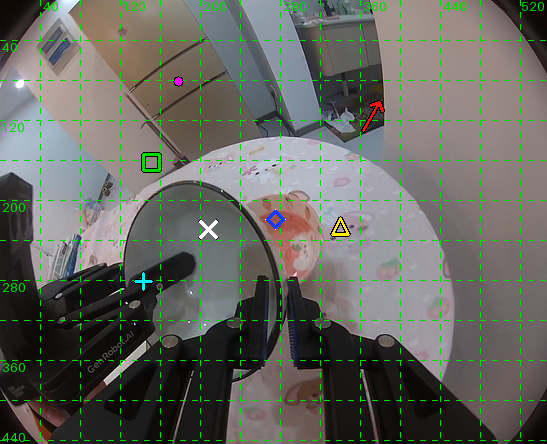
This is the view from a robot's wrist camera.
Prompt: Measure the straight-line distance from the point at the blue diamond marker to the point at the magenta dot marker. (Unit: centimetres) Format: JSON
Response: {"result_cm": 113.6}

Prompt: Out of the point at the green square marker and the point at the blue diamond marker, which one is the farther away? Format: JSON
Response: {"result": "point at the green square marker"}

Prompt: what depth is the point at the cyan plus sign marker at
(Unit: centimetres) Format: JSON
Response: {"result_cm": 10.8}

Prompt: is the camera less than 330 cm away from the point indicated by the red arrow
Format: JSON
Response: {"result": true}

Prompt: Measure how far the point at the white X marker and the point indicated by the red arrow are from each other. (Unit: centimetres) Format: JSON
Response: {"result_cm": 198.8}

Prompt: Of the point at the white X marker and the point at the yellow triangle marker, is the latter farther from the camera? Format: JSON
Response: {"result": true}

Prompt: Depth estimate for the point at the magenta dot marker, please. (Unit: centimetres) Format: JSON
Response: {"result_cm": 87.5}

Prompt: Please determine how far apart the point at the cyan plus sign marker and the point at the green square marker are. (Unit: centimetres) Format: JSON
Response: {"result_cm": 197.6}

